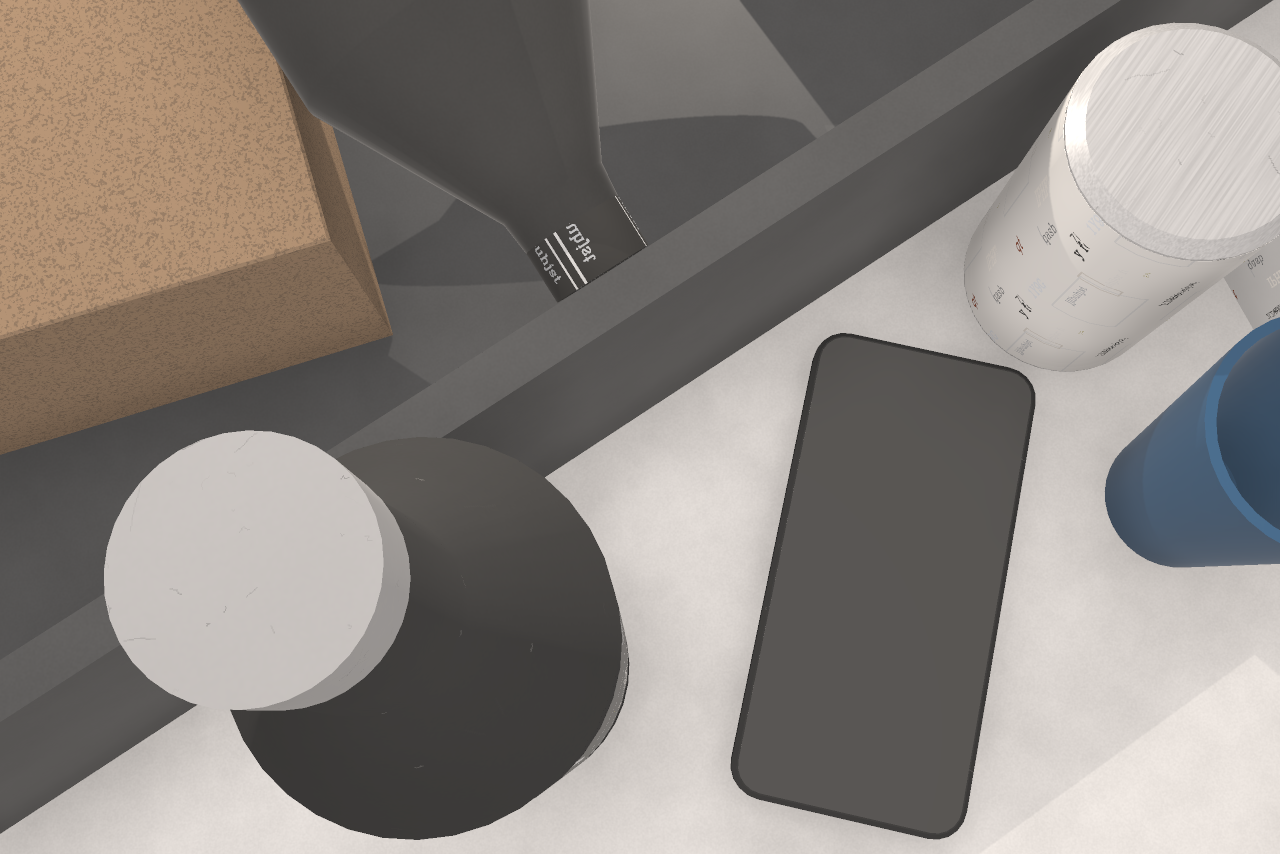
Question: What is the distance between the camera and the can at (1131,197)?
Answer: 343 mm.

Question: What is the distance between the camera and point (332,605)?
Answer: 144 mm.

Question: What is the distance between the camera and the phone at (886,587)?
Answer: 436 mm.

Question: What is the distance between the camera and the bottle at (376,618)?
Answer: 146 mm.

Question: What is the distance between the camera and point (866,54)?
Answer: 481 mm.

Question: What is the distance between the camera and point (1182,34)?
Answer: 352 mm.

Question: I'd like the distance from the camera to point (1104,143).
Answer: Its depth is about 346 mm.

